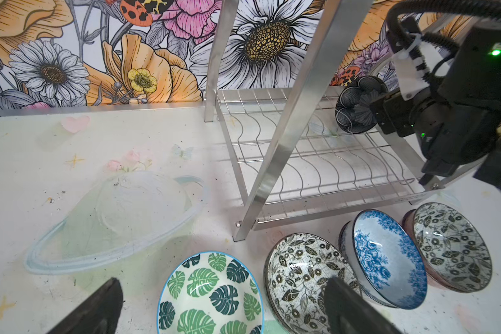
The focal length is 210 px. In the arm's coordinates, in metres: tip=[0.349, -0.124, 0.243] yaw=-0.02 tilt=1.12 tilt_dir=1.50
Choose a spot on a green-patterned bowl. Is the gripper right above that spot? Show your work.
Green-patterned bowl: pixel (210, 308)
Where the gripper would land: (202, 325)
Error right in the image ≈ 0.010 m
Error up in the image ≈ 0.016 m
Image right, in the arm's axes = (cos(yaw), sin(yaw)) = (cos(-0.02), sin(-0.02)) = (1.000, -0.020)
Image up, in the arm's axes = (-sin(yaw), cos(yaw)) = (0.020, 1.000)
Move = error right * image right + error up * image up = 0.010 * (1.000, -0.020) + 0.016 * (0.020, 1.000) = (0.010, 0.016) m
Target = tip + move = (0.349, -0.124) + (0.010, 0.016) = (0.359, -0.108) m
Distance to move = sqrt(0.010^2 + 0.016^2) = 0.019 m
Lined up (within 0.02 m)? 0.019 < 0.02, so yes
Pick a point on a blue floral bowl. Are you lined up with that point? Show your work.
Blue floral bowl: pixel (380, 252)
Where the gripper would land: (202, 325)
Error right in the image ≈ 0.272 m
Error up in the image ≈ 0.085 m
Image right, in the arm's axes = (cos(yaw), sin(yaw)) = (cos(-0.02), sin(-0.02)) = (1.000, -0.020)
Image up, in the arm's axes = (-sin(yaw), cos(yaw)) = (0.020, 1.000)
Move = error right * image right + error up * image up = 0.272 * (1.000, -0.020) + 0.085 * (0.020, 1.000) = (0.274, 0.080) m
Target = tip + move = (0.349, -0.124) + (0.274, 0.080) = (0.623, -0.044) m
Distance to move = sqrt(0.274^2 + 0.080^2) = 0.285 m
Lined up (within 0.02 m)? 0.285 >= 0.02, so no
